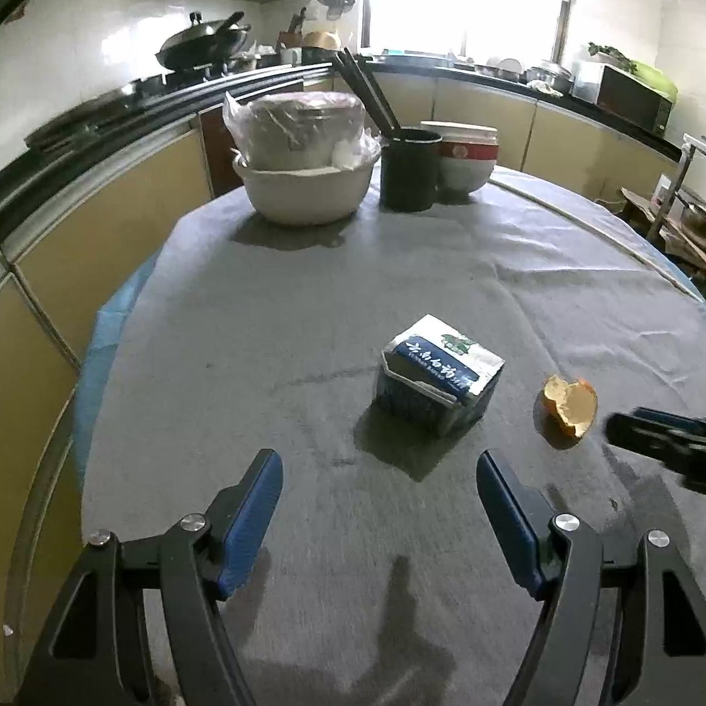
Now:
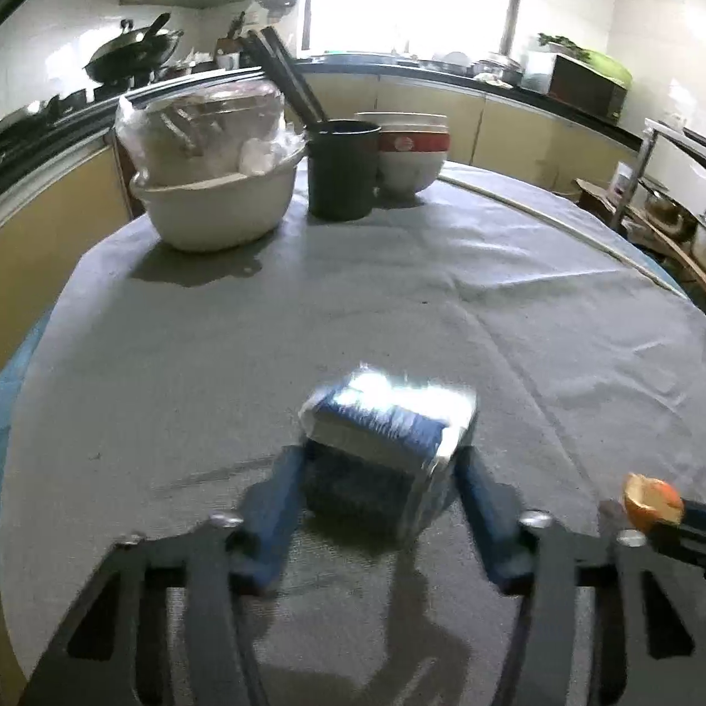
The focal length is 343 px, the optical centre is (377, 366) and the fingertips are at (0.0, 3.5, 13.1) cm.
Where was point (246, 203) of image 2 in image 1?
[335, 190]
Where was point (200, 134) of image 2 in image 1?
[304, 134]
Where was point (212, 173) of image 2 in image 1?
[310, 165]
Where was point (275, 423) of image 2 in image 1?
[355, 353]
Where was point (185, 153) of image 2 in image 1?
[290, 147]
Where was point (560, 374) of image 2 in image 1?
[574, 341]
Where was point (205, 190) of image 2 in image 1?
[305, 177]
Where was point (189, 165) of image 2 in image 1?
[292, 156]
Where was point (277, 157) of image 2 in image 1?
[364, 157]
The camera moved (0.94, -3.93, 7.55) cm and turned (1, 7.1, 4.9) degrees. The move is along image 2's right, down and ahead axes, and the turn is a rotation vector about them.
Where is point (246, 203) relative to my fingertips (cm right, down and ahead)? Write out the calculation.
Same point in image 1: (335, 190)
Lens distortion: too large to triangulate
Depth ≈ 25.3 cm
Right of the camera ≈ -11.2 cm
Down from the camera ≈ -13.9 cm
Offset = (right, down, depth) - fingertips = (-11.2, -13.9, 25.3) - (0.0, 3.5, 13.1) = (-11.2, -17.4, 12.2) cm
Between the fingers? no
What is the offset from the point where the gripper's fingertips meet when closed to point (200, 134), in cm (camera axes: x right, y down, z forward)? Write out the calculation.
Same point in image 1: (304, 134)
Lens distortion: too large to triangulate
Depth ≈ 19.8 cm
Right of the camera ≈ -14.1 cm
Down from the camera ≈ -18.4 cm
Offset = (right, down, depth) - fingertips = (-14.1, -18.4, 19.8) - (0.0, 3.5, 13.1) = (-14.1, -21.9, 6.7) cm
Between the fingers? no
